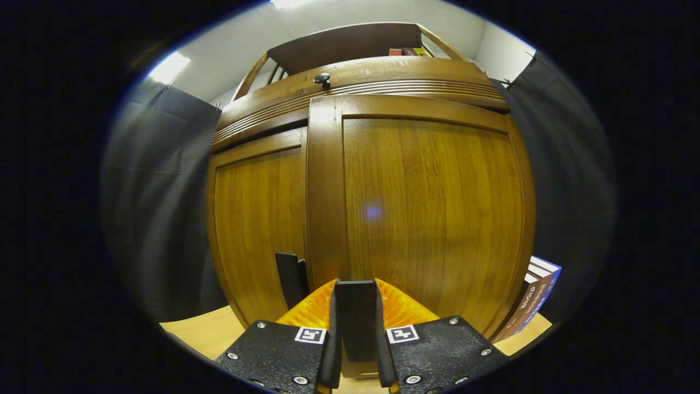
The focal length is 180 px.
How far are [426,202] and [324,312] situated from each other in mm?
138

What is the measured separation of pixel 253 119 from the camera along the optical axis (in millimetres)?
259

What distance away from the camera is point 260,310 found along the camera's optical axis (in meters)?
0.247

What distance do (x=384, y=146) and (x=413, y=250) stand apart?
0.119m

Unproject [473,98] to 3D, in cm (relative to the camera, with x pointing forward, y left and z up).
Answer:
(16.5, -18.0, 17.1)

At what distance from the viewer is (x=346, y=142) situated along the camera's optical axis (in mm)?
164

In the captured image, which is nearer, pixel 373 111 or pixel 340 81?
pixel 373 111

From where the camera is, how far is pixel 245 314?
0.261 m

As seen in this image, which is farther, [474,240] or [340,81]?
[340,81]

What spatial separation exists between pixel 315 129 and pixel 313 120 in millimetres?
14

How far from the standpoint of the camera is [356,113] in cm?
16.0

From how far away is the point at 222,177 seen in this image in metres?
0.272

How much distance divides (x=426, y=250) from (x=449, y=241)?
2.8cm

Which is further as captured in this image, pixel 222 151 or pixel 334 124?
pixel 222 151

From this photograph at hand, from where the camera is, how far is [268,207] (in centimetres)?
24.0

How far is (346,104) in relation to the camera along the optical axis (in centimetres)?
16.3

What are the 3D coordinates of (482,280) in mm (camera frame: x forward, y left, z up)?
(152, -166, -115)

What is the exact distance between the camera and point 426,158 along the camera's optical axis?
0.159 metres

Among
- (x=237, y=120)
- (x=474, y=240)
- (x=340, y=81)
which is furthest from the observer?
(x=237, y=120)

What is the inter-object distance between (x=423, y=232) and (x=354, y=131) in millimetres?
133

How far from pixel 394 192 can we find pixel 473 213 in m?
0.097

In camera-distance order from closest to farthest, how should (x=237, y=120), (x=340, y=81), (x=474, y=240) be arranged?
(x=474, y=240), (x=340, y=81), (x=237, y=120)

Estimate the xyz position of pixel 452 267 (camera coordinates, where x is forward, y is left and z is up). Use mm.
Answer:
(155, -110, -83)
